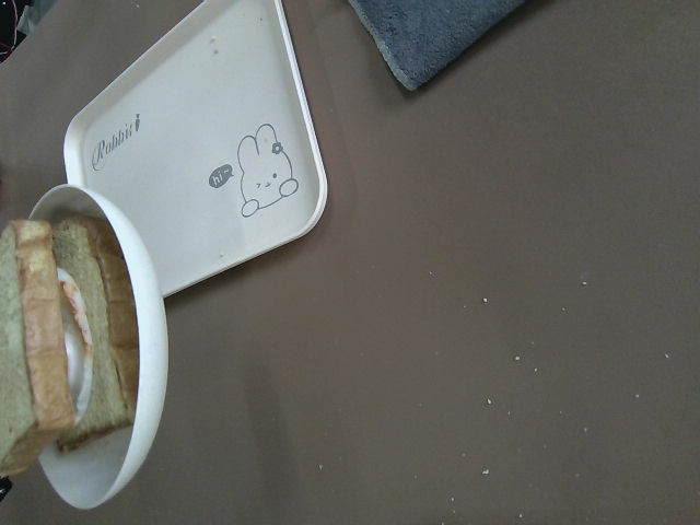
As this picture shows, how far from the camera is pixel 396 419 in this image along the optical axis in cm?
32.2

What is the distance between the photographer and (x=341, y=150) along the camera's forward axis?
0.35 metres

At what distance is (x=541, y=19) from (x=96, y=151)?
1.442 ft

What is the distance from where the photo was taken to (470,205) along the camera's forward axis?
300mm

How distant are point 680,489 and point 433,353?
0.14 metres

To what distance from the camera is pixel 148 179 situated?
47.0cm

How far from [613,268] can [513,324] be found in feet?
0.19

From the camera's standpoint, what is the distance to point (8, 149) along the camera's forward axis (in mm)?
640

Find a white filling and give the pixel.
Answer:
[71,328]

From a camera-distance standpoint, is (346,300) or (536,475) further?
(346,300)

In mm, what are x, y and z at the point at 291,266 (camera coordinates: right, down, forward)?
(-44, 4, 374)

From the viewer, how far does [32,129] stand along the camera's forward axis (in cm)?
60.4

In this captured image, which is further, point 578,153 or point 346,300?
point 346,300

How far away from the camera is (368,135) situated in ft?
1.12

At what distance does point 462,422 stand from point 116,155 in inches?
16.18

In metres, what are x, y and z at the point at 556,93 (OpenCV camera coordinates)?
(0.111, -0.091, 0.275)

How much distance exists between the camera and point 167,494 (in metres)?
0.44

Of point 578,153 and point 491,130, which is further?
point 491,130
